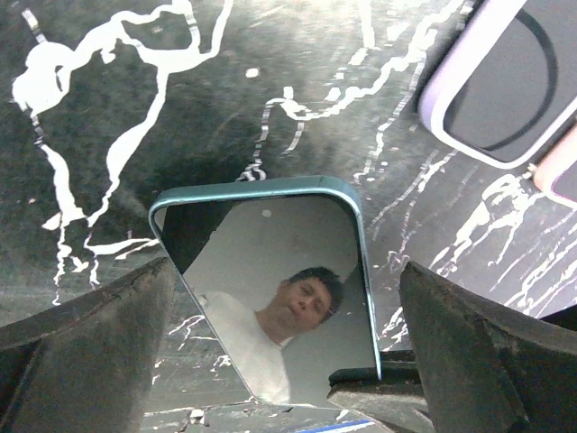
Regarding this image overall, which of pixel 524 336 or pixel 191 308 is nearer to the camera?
pixel 524 336

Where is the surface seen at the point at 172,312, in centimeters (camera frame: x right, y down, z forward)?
(-5.4, 4.5, 18.3)

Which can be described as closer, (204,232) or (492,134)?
(204,232)

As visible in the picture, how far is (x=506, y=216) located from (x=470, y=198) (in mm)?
45

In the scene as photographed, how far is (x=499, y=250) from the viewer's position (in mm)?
264

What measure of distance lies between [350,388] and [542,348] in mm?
125

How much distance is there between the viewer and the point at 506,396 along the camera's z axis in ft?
0.249

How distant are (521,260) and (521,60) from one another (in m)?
0.189

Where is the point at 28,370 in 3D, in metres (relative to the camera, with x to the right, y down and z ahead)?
(-0.045, 0.027, 0.067)

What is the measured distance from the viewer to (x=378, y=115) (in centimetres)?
15.3

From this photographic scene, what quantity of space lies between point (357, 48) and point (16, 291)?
5.93 inches

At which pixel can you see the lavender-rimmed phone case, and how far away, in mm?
(521, 81), 154 mm

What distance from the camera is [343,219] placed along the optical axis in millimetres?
119

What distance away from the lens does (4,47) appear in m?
0.096

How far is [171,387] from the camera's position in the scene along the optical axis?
22.5cm

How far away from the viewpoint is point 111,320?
3.84 inches

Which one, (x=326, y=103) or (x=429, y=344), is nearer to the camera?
(x=429, y=344)

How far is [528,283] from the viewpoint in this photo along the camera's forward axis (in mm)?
324
